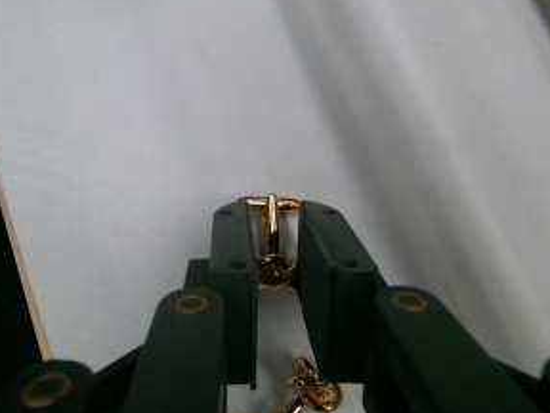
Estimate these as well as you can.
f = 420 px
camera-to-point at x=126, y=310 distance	10.7 centimetres.
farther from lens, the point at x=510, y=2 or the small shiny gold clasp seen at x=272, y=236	The point at x=510, y=2.
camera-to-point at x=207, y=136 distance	11.6 centimetres.
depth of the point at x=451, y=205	12.0 centimetres.
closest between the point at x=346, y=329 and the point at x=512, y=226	The point at x=346, y=329.
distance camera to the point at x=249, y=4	12.4 centimetres.
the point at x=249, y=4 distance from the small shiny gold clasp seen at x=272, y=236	7.5 centimetres.
